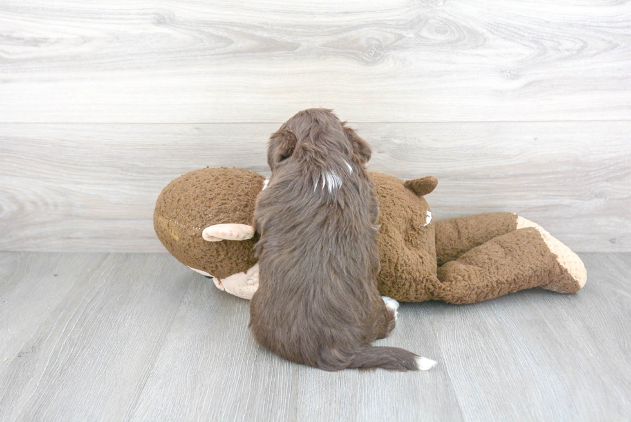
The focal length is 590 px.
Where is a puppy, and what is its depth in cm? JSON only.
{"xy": [320, 252], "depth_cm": 60.4}
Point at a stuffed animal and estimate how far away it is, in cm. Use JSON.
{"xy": [402, 241], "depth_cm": 70.5}
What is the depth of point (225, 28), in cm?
77.7
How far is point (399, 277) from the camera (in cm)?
69.7
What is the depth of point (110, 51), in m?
0.793
